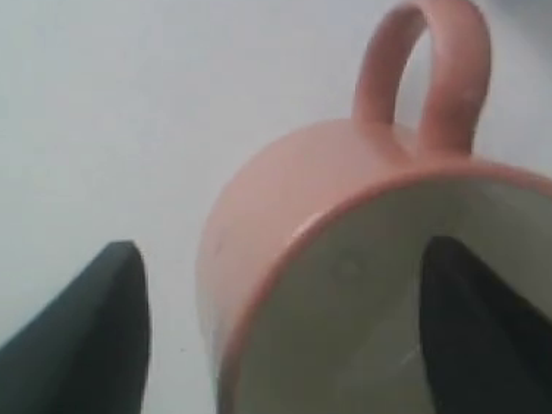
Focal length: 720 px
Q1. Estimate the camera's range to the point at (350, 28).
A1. roughly 0.208 meters

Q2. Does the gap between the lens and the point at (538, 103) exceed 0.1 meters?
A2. yep

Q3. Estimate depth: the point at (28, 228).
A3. roughly 0.203 meters

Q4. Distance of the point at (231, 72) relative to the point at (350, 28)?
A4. roughly 0.037 meters

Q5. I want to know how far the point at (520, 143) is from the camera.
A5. roughly 0.221 meters

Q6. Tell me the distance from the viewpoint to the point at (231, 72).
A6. roughly 0.205 meters

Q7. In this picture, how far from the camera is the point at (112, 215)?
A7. roughly 0.205 meters

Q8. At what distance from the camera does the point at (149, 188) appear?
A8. roughly 0.206 meters

